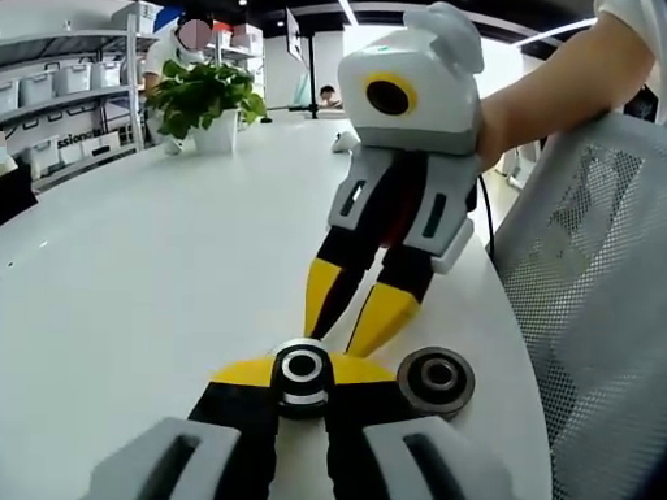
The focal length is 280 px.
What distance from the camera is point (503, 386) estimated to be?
0.125 m

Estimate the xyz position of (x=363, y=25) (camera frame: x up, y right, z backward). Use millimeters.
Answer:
(4611, 734, -4258)

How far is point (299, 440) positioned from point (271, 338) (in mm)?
71

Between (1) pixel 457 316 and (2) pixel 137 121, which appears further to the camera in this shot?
(2) pixel 137 121

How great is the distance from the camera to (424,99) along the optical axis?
0.370 feet

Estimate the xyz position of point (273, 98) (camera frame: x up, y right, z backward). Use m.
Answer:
(3.133, -1.196, -4.952)

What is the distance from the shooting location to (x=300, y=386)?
0.115 metres

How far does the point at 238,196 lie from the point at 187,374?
0.303m

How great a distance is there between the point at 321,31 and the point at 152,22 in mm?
4029

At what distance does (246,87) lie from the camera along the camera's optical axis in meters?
0.652

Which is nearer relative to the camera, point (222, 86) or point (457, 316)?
point (457, 316)

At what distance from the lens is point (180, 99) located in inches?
22.68

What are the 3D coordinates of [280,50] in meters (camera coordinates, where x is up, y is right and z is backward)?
(4.143, -1.034, -4.520)

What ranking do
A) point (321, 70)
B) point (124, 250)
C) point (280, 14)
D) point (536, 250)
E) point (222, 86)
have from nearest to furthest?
1. point (536, 250)
2. point (124, 250)
3. point (222, 86)
4. point (280, 14)
5. point (321, 70)

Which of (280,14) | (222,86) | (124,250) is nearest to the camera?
(124,250)

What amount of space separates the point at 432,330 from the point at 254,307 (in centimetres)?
12.4

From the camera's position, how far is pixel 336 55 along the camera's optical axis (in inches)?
182.39

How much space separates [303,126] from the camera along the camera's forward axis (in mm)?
1327

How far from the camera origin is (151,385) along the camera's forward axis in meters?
0.119

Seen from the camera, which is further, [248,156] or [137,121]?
[137,121]

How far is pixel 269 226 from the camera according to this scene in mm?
298

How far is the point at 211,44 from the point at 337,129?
3031 millimetres

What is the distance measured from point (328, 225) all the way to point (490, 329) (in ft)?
0.448
